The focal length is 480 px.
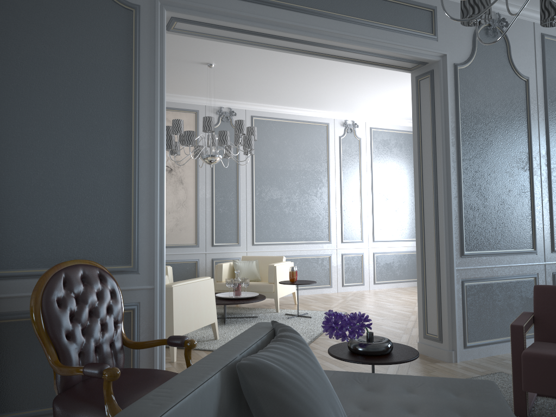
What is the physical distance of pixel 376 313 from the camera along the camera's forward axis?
18.0 feet

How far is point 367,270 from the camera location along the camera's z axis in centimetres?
753

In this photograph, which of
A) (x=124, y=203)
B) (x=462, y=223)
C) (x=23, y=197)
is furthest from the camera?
(x=462, y=223)

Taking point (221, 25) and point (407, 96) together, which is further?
point (407, 96)

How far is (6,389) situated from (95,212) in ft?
2.98

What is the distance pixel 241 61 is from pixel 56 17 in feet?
9.24

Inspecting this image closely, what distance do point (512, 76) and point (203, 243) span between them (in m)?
4.16

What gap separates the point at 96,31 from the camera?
251 cm

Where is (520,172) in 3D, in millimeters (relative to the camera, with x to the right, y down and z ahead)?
(1937, -221, 3838)

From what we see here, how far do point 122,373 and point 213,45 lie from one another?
11.1 feet

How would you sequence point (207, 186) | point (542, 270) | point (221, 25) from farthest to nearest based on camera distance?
1. point (207, 186)
2. point (542, 270)
3. point (221, 25)

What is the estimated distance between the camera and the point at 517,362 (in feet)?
7.91

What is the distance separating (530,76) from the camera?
3.95 metres

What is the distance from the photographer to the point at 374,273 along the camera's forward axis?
24.9 feet

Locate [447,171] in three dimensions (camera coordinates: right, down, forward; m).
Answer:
(1.24, -0.21, 3.52)

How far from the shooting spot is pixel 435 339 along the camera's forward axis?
3529 mm

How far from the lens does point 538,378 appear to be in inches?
88.5

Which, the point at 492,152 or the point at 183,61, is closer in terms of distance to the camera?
the point at 492,152

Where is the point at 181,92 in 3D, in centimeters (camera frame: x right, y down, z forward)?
(-124, -139, 620)

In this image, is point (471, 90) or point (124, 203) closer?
point (124, 203)

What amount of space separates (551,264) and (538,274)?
174 millimetres

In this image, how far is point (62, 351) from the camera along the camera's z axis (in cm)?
199

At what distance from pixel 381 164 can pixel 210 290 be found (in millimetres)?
4496
